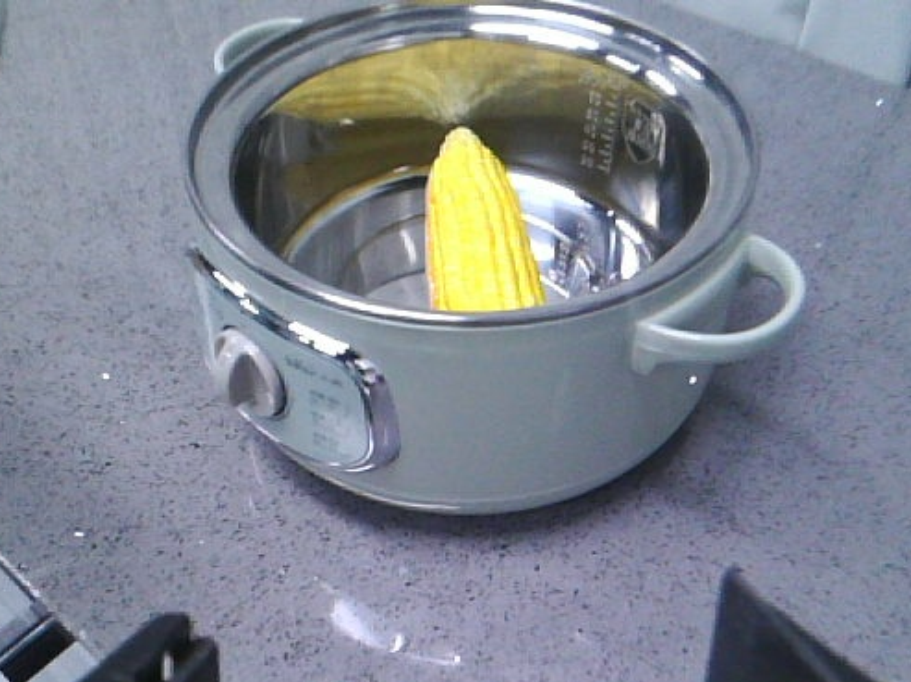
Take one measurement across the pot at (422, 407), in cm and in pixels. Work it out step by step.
Physical span ≈ 22.7 cm
Edge pixels: (195, 268), (777, 246)
Span in pixels = sqrt((777 - 195)^2 + (268 - 246)^2) = 582 px
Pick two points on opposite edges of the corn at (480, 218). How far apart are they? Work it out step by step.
Physical span ≈ 4.4 cm
Edge pixels: (427, 228), (520, 212)
Span in pixels = sqrt((520 - 427)^2 + (228 - 212)^2) = 94 px
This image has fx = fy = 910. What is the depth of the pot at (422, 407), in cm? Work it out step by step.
Distance from the camera = focal length * physical span / span in pixels = 910 * 22.7 / 582 = 35.5 cm
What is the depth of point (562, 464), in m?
0.371
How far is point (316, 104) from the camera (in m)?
0.436
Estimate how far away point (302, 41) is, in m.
0.431
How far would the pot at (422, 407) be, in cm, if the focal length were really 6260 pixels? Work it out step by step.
Distance from the camera = focal length * physical span / span in pixels = 6260 * 22.7 / 582 = 244.2 cm
